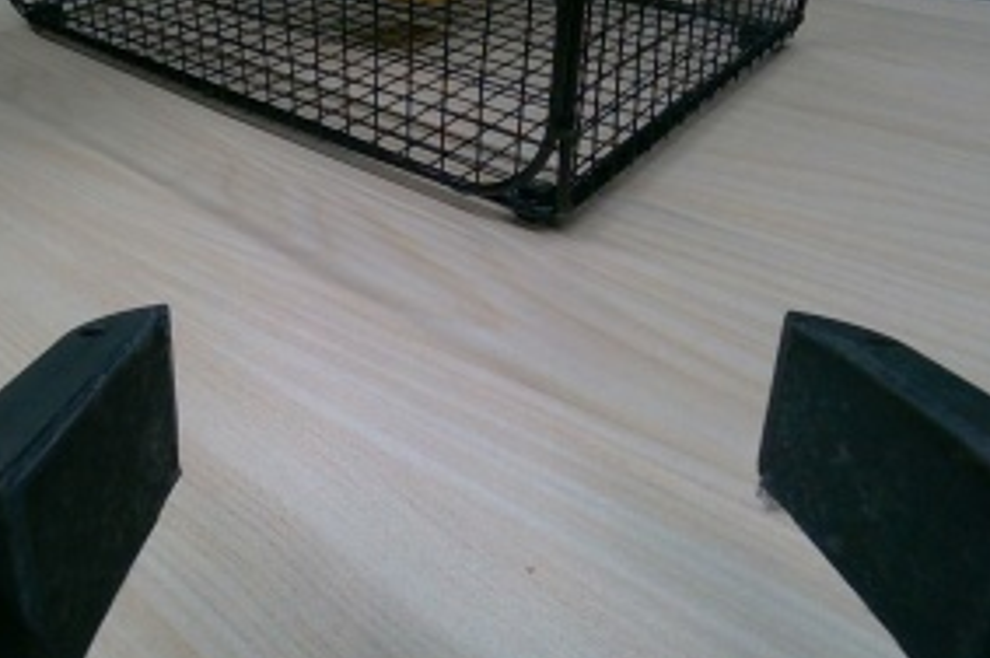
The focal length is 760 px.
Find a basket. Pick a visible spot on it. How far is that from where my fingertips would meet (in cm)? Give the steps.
Where the fingertips would meet: pixel (454, 334), depth ≈ 11.2 cm
Basket: pixel (425, 89), depth ≈ 31.3 cm
Ahead = object depth − fingertip depth = 31.3 − 11.2 = 20.1 cm
Right of the fingertips ≈ 0.4 cm
Down from the fingertips ≈ -8.9 cm
Total distance = √(ahead² + right² + down²) = √(20.1² + 0.4² + (-8.9)²) = 22.0 cm
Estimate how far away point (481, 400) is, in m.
0.180
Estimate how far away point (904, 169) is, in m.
0.257
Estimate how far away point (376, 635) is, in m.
0.136
